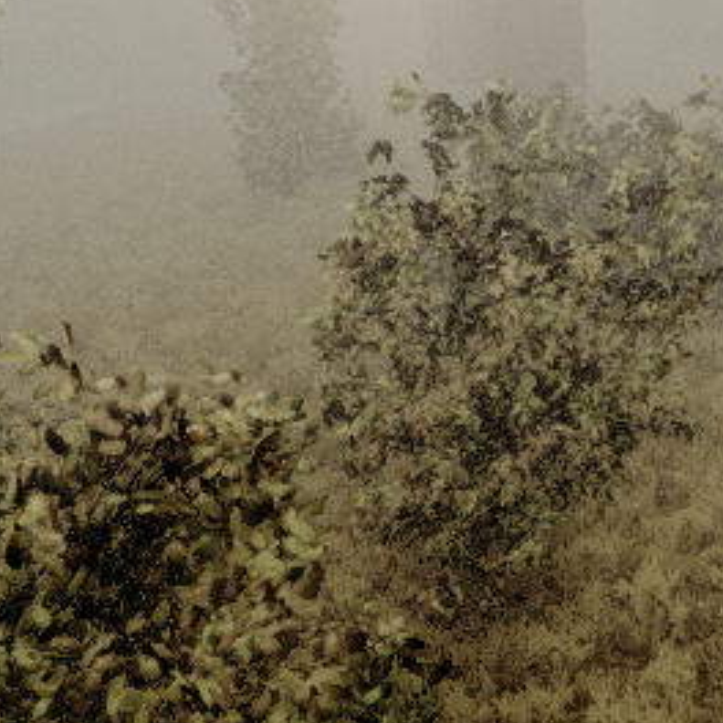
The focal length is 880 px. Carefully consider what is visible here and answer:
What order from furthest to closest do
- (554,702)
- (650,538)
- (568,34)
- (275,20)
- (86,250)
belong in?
(568,34) > (275,20) > (86,250) > (650,538) > (554,702)

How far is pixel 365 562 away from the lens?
8574 mm

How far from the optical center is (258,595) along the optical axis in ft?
14.5

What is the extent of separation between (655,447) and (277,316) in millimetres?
7768

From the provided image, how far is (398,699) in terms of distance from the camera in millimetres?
4721

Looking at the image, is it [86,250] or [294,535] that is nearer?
[294,535]

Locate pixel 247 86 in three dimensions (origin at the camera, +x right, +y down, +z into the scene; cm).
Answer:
(-293, -741, 2329)

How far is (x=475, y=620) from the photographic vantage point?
709 cm

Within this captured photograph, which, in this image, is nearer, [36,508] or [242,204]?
[36,508]

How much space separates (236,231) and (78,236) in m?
4.18

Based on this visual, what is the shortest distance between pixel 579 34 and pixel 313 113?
1106 centimetres

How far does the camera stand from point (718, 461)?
31.2 ft

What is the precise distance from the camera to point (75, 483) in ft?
16.9

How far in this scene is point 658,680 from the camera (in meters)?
6.50

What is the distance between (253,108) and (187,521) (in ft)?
76.3

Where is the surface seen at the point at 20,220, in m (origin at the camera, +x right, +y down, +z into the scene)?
(-9.46, -4.13, 25.89)

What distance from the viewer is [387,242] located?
6.77 m

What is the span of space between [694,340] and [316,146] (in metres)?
18.1

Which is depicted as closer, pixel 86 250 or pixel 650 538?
pixel 650 538

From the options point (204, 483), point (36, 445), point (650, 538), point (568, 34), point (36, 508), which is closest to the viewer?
point (36, 508)
